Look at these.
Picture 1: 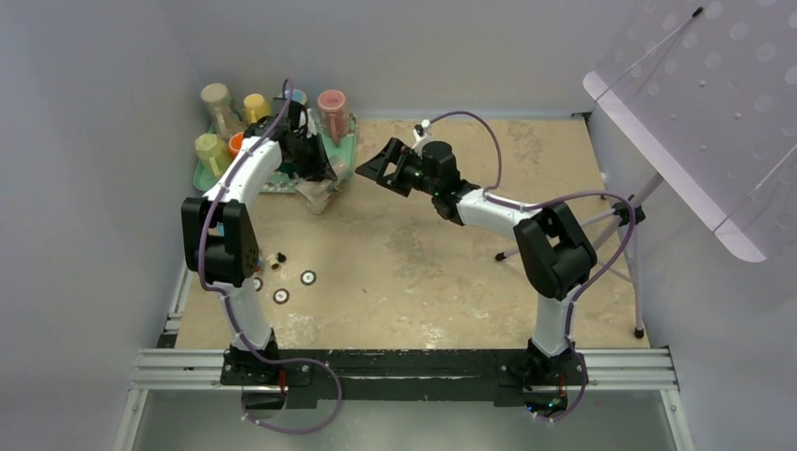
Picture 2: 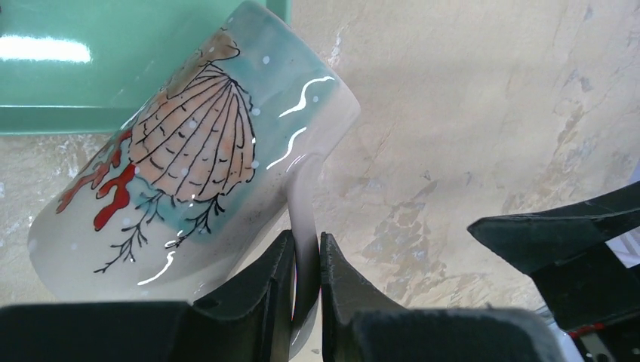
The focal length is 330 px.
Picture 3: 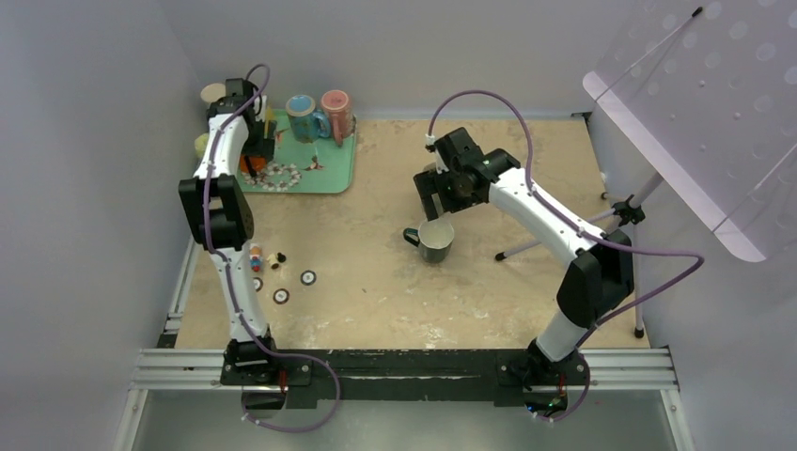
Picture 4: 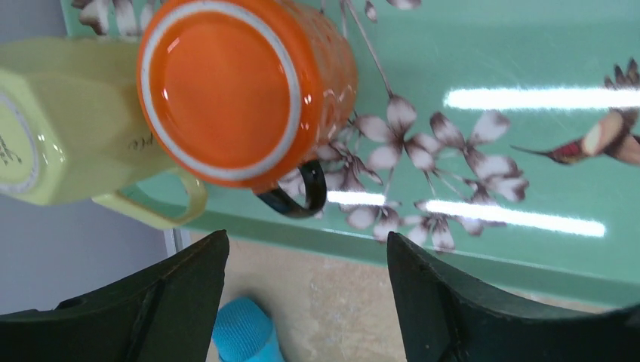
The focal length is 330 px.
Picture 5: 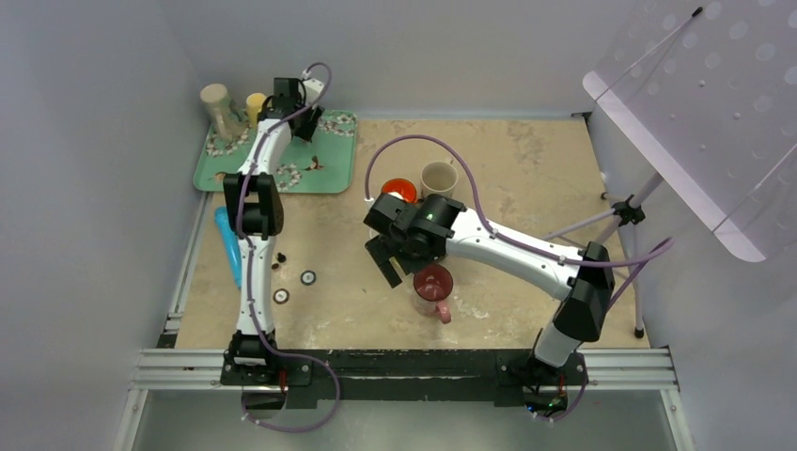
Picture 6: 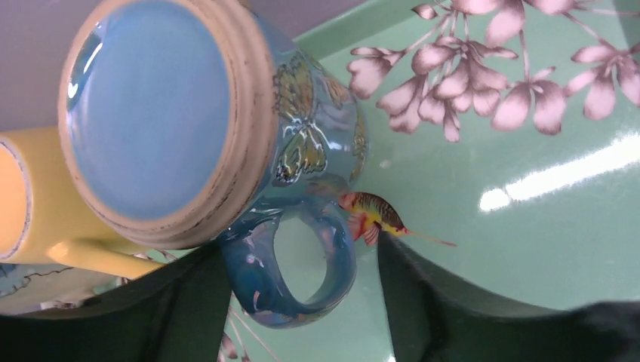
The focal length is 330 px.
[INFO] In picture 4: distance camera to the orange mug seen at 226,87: 12.6 cm
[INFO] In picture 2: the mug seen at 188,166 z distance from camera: 12.3 cm
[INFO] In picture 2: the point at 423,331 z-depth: 3.2 cm
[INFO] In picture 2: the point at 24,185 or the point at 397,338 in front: the point at 397,338
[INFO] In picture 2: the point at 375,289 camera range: 8.3 cm
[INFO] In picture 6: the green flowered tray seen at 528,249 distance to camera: 16.1 cm
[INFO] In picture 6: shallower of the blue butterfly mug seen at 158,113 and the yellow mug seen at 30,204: the blue butterfly mug
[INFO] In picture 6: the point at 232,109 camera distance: 8.2 cm
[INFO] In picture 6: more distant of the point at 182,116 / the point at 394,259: the point at 394,259
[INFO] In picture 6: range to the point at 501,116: 16.1 cm
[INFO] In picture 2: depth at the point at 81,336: 3.2 cm
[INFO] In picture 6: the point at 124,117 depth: 9.5 cm
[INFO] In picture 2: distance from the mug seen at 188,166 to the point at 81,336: 9.8 cm
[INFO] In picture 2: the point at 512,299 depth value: 57.9 cm
